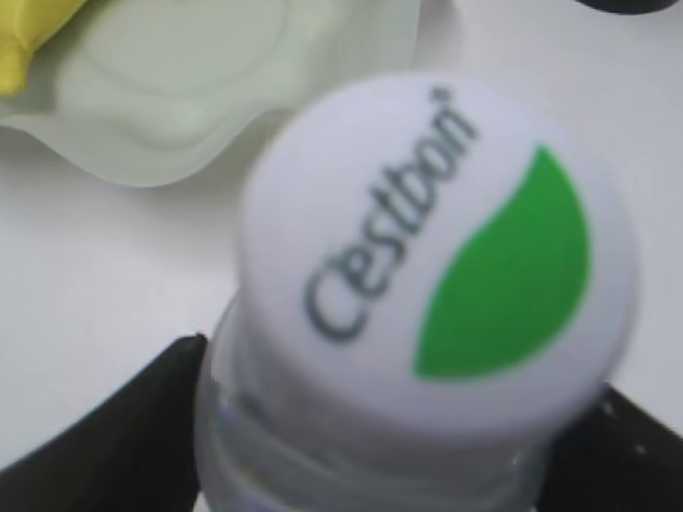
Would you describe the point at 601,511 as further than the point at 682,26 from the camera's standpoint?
No

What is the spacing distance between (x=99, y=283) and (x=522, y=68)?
0.178m

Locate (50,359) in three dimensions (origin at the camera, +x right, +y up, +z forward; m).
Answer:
(-0.092, -0.032, 0.206)

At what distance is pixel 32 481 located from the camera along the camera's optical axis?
0.075m

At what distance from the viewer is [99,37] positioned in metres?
0.242

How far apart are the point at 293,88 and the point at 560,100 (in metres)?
0.105

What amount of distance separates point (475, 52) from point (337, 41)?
5.8 centimetres

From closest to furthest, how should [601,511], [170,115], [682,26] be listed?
[601,511], [170,115], [682,26]

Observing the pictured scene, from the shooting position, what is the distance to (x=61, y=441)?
85 mm

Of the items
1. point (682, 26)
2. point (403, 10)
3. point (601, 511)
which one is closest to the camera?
point (601, 511)

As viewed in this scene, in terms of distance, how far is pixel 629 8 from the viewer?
0.259 metres

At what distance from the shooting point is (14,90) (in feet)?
0.700

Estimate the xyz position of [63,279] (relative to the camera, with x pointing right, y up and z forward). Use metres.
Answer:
(-0.092, -0.008, 0.214)

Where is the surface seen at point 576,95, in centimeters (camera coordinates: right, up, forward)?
(9.3, 6.4, 24.7)

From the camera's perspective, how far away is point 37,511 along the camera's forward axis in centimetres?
6.9

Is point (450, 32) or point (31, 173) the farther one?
point (450, 32)

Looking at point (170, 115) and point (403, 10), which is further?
point (170, 115)

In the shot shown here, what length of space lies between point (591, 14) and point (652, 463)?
9.08 inches

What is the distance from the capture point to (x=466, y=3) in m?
0.258

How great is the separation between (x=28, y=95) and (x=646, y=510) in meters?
0.231

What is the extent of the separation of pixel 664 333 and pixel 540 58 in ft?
0.378

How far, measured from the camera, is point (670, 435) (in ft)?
0.284

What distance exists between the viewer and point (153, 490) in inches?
3.68
